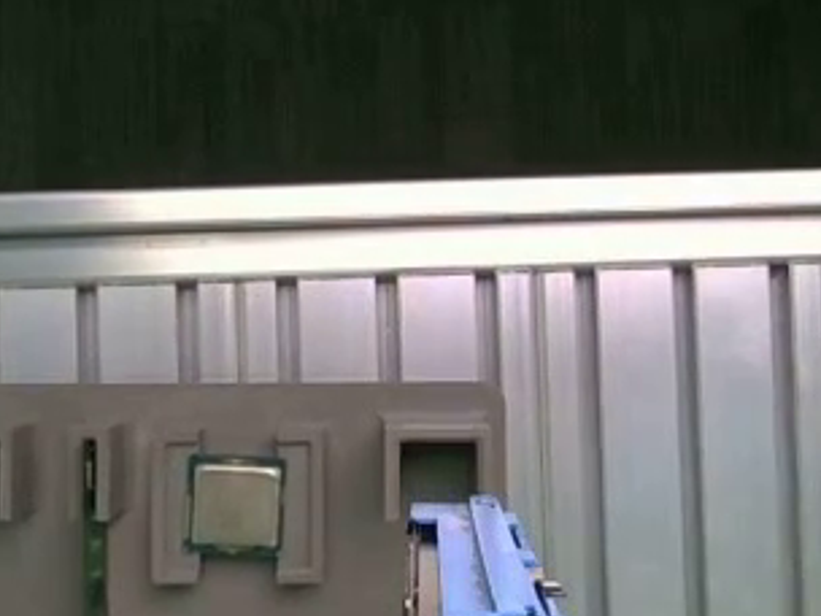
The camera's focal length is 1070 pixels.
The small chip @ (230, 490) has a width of 3.4 centimetres.
